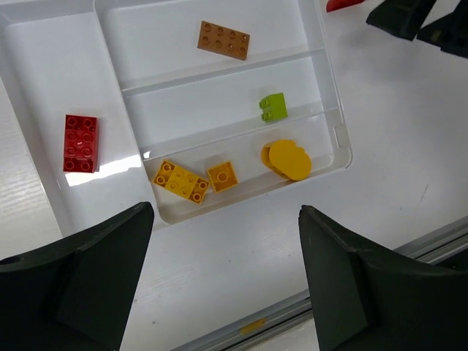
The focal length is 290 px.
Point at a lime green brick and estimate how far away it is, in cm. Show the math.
Position in the image: (272, 107)
Edges: (270, 94), (275, 121)
Apparent size = sqrt((275 - 270)**2 + (121 - 94)**2) = 27 px
Real size ~ 3.4 cm
Distance = focal length * real size / apparent size = 290 * 3.4 / 27 = 36.5 cm
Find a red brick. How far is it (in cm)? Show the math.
Position in the image: (77, 142)
Edges: (80, 172), (82, 116)
Apparent size = sqrt((82 - 80)**2 + (172 - 116)**2) = 56 px
Real size ~ 6.2 cm
Distance = focal length * real size / apparent size = 290 * 6.2 / 56 = 32.1 cm
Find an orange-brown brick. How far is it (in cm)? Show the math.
Position in the image: (223, 40)
Edges: (199, 34), (248, 47)
Apparent size = sqrt((248 - 199)**2 + (47 - 34)**2) = 51 px
Real size ~ 6.4 cm
Distance = focal length * real size / apparent size = 290 * 6.4 / 51 = 36.4 cm
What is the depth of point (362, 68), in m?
0.432
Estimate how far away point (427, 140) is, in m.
0.472
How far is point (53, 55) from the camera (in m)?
0.320
